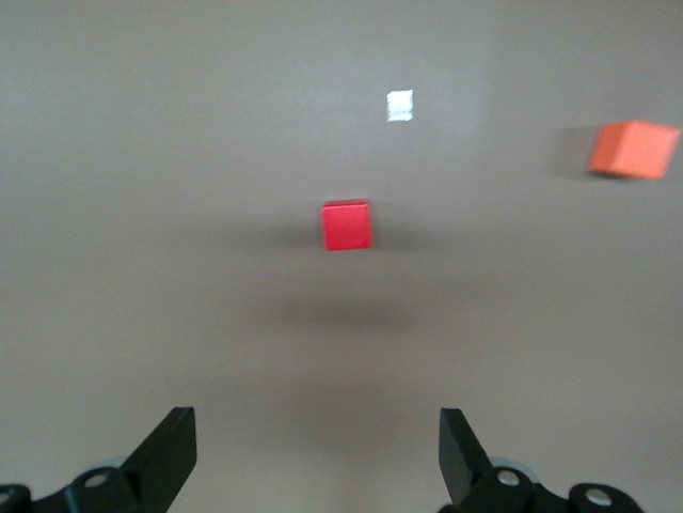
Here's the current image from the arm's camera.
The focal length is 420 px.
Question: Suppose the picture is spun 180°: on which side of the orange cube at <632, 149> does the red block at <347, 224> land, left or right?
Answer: right

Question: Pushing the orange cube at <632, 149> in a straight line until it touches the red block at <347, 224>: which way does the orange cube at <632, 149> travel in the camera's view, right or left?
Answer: left

